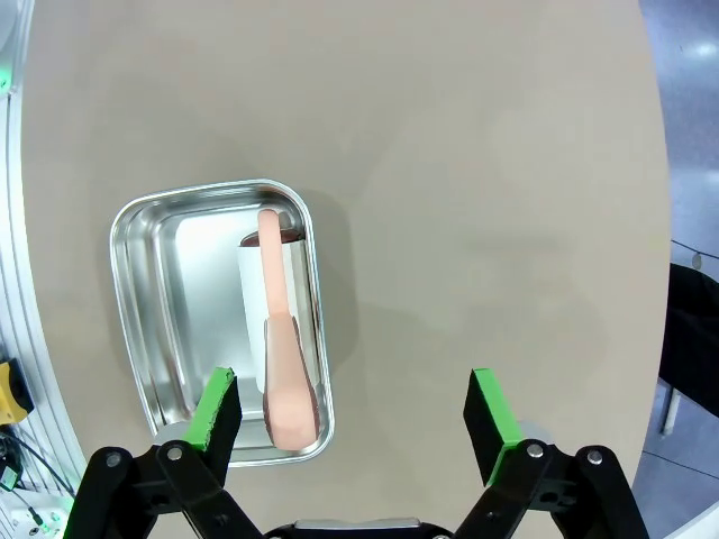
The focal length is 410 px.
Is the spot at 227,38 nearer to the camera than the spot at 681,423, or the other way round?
the spot at 227,38
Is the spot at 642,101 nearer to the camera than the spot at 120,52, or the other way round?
the spot at 120,52
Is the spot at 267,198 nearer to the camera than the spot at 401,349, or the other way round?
the spot at 267,198
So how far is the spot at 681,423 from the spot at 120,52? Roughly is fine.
around 222 centimetres
